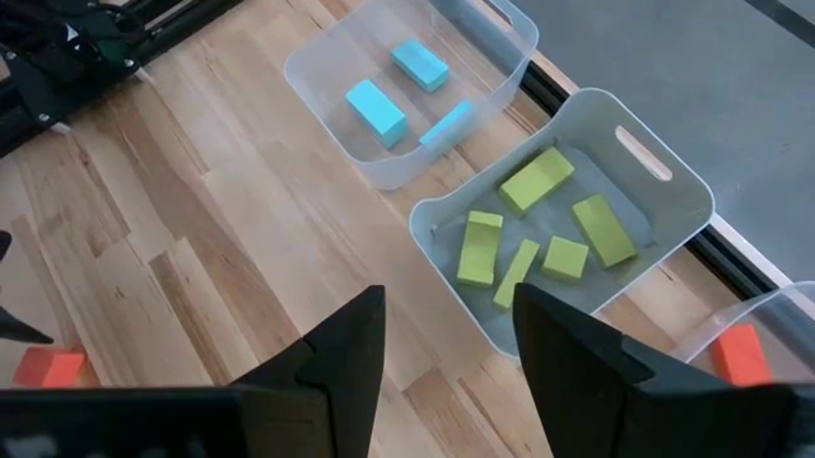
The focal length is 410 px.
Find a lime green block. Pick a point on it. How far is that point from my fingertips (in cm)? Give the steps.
Where the fingertips would meet: at (455, 300), depth ≈ 10.9 cm
Lime green block: at (544, 173), depth ≈ 36.4 cm
Forward = object depth - fingertip depth = 36.4 - 10.9 = 25.5 cm
Right of the fingertips ≈ 10.3 cm
Down from the fingertips ≈ -6.9 cm
Distance = √(forward² + right² + down²) = √(25.5² + 10.3² + (-6.9)²) = 28.4 cm
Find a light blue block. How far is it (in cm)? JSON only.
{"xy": [423, 65], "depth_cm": 42.1}
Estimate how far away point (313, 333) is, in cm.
7.7
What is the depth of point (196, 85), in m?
0.463
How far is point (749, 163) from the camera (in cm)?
123.4
